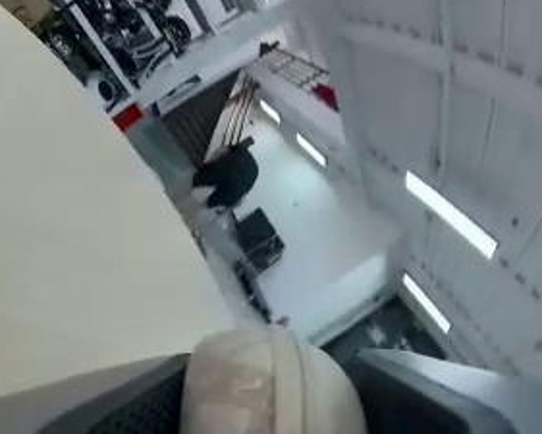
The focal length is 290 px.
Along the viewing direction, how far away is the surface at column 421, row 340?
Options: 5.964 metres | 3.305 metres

5.964 metres

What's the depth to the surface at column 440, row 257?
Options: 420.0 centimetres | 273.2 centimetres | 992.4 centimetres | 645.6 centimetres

420.0 centimetres

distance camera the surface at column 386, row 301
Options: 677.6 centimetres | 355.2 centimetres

677.6 centimetres

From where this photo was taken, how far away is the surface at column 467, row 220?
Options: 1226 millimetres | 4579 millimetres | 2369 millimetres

2369 millimetres

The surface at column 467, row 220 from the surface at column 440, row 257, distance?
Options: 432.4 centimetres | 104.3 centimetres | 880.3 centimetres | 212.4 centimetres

212.4 centimetres

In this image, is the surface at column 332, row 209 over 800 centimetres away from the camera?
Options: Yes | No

No

